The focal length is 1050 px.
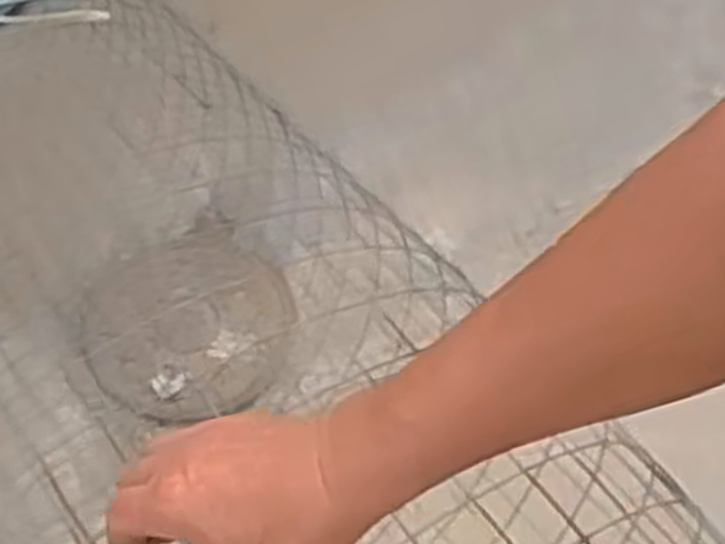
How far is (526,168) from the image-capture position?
178.2 cm

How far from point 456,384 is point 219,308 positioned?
1051 millimetres

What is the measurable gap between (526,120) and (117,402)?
836 mm

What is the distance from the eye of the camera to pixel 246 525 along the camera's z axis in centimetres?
44.9

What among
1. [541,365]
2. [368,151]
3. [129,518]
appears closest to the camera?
[541,365]

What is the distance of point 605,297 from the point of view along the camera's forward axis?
0.399 metres

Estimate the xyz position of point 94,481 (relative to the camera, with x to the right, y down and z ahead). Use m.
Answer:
(-0.362, 0.283, 1.376)

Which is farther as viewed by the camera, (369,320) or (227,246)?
(227,246)

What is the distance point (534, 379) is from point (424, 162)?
4.455 ft

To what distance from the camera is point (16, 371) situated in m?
1.434

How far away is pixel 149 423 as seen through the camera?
1.374 metres

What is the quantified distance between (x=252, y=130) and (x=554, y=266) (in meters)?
1.131

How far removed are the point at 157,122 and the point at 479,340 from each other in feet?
3.678

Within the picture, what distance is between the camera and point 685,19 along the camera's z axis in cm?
184.6

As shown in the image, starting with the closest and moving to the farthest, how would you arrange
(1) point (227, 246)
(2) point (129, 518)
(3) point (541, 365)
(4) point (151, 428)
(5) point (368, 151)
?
1. (3) point (541, 365)
2. (2) point (129, 518)
3. (4) point (151, 428)
4. (1) point (227, 246)
5. (5) point (368, 151)

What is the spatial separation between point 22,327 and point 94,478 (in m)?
0.249

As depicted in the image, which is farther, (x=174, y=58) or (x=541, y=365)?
(x=174, y=58)

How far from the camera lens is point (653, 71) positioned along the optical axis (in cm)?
184.9

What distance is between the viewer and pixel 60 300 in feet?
4.827

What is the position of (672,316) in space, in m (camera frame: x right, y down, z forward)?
(0.106, 0.017, 0.393)

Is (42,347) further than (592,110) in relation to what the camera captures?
No

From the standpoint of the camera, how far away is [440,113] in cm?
176.9

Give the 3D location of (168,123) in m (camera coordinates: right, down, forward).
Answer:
(-0.272, -0.207, 1.466)
